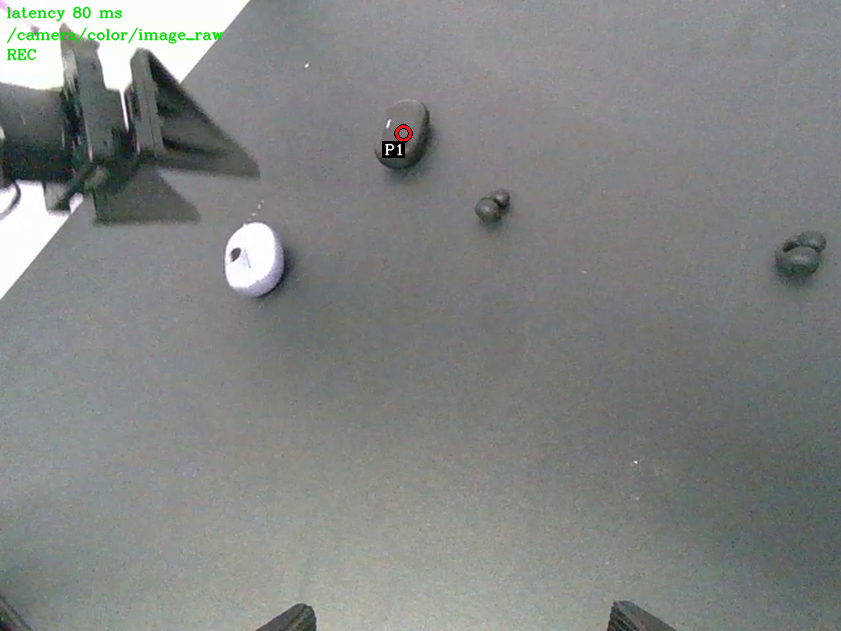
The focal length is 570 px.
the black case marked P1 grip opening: 3.8 cm
